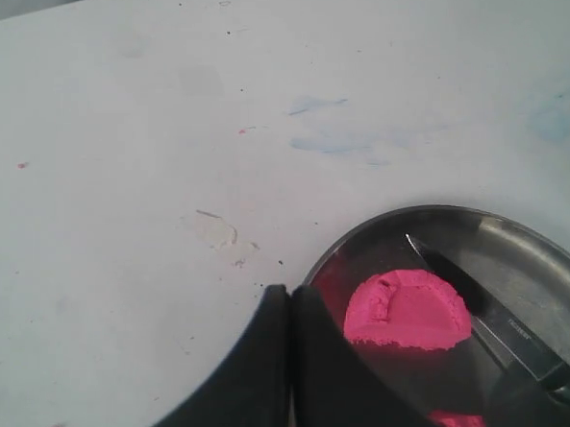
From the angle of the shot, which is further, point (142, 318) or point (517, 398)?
point (517, 398)

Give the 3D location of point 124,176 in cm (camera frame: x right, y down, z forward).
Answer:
(-10.6, -2.5, 31.4)

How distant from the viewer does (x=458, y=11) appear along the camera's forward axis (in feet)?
1.606

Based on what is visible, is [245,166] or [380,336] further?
[245,166]

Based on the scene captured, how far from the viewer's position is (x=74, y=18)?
372 mm

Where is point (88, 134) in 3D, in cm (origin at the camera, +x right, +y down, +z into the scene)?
(-13.4, -5.4, 32.3)

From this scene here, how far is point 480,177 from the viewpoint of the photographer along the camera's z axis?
1.248 feet

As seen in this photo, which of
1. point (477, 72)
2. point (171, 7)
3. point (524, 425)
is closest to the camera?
point (524, 425)

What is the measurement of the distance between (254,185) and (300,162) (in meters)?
0.042

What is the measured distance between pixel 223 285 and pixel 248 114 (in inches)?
5.50

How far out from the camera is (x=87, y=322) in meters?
0.266

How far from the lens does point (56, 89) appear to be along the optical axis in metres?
0.336

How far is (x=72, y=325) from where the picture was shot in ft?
0.863

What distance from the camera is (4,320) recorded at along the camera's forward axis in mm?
257

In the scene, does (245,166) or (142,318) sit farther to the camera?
(245,166)

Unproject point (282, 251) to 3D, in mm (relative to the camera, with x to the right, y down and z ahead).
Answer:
(-2, 25, 311)

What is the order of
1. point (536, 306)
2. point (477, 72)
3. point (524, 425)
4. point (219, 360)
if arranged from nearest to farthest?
point (219, 360)
point (524, 425)
point (536, 306)
point (477, 72)

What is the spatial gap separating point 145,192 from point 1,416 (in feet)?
0.470

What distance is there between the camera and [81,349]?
0.259 metres

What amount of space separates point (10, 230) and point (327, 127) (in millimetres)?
229

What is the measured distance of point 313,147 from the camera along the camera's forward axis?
360 millimetres

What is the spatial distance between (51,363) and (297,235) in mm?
159

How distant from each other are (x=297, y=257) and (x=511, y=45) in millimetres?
344
